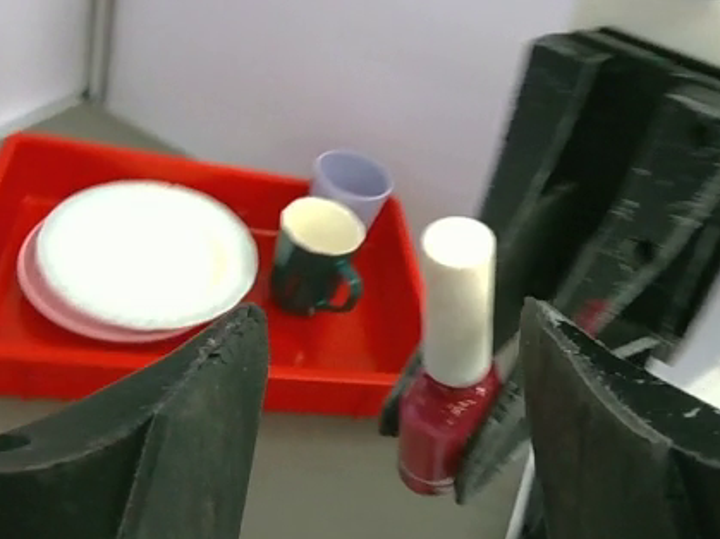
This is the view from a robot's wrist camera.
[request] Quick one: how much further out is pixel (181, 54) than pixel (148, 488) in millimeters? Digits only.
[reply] 788
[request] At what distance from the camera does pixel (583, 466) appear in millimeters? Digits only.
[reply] 94
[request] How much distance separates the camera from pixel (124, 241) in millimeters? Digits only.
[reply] 689
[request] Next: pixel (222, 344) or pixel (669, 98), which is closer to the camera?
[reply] pixel (222, 344)
